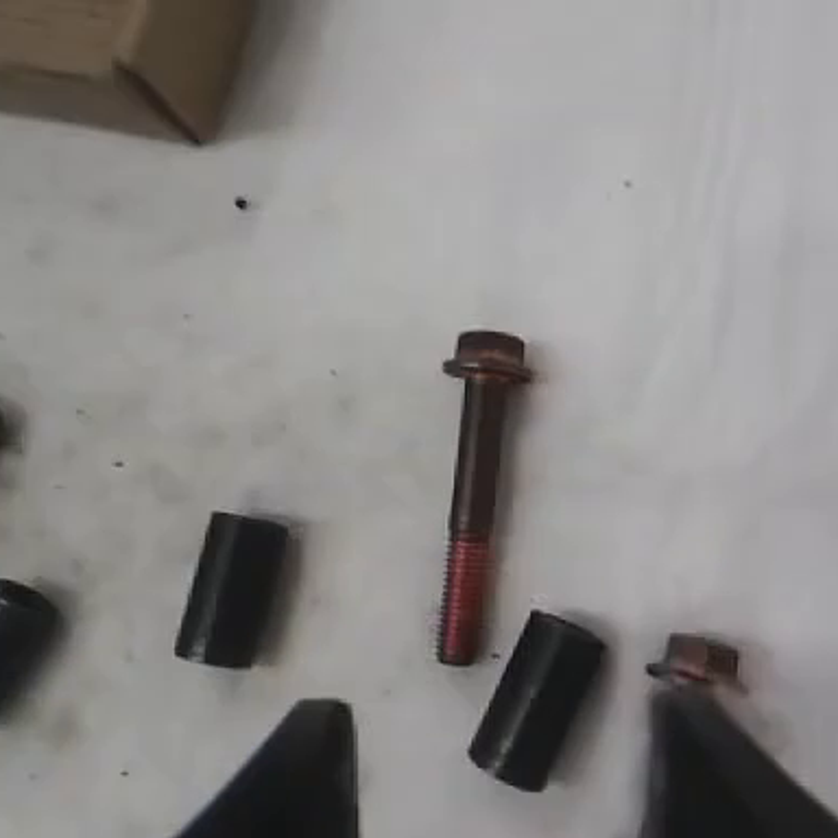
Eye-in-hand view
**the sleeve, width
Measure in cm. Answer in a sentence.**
That'd be about 1.7 cm.

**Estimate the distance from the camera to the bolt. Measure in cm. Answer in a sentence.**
That's 23.4 cm.

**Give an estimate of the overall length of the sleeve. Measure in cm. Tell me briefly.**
About 3.5 cm, I think.

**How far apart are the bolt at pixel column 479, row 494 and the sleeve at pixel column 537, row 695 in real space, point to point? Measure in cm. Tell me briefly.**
Estimated: 4.5 cm.

